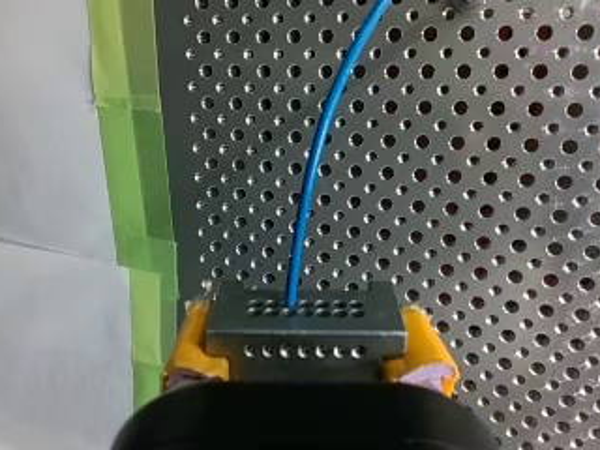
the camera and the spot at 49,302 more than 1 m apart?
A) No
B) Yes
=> A
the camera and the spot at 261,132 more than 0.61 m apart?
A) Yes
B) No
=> B
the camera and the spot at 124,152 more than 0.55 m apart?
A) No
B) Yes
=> A
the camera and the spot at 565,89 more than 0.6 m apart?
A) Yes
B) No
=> B
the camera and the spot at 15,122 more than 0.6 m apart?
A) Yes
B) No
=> B
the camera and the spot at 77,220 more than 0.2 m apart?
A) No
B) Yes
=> B
